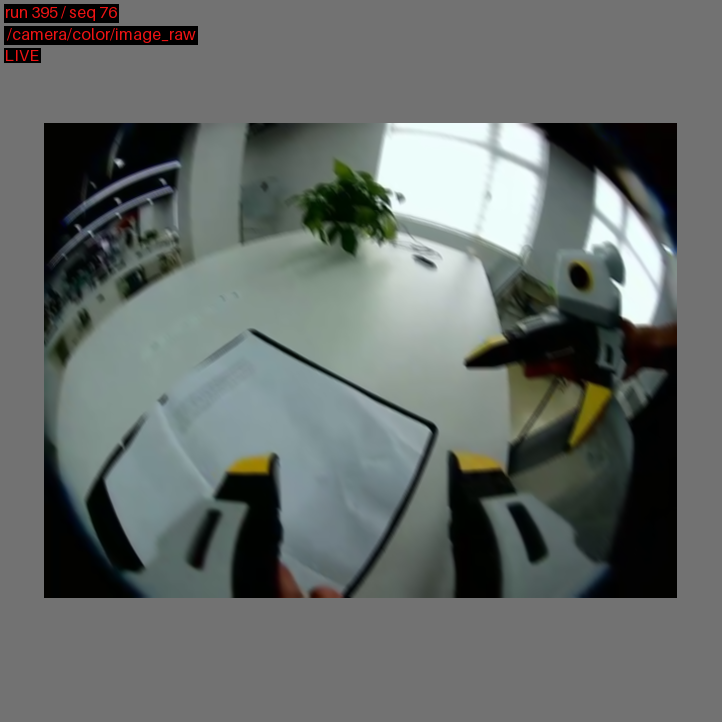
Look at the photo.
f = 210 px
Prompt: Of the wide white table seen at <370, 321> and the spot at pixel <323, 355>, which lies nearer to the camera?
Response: the spot at pixel <323, 355>

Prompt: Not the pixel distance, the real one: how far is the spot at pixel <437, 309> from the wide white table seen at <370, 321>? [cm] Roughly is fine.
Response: 19 centimeters

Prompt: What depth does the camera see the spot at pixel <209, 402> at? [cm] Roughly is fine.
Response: 20 centimeters

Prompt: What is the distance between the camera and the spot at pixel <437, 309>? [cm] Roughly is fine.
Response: 46 centimeters

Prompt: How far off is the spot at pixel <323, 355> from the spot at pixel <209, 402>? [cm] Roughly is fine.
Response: 17 centimeters

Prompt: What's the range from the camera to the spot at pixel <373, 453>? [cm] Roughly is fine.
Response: 19 centimeters

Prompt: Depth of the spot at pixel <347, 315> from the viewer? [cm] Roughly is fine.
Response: 38 centimeters

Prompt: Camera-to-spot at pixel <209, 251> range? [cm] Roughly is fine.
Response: 179 centimeters

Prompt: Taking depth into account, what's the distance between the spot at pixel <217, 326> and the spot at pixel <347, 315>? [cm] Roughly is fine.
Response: 25 centimeters

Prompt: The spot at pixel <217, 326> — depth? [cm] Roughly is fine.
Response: 32 centimeters

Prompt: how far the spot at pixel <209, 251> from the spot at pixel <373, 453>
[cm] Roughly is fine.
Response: 288 centimeters

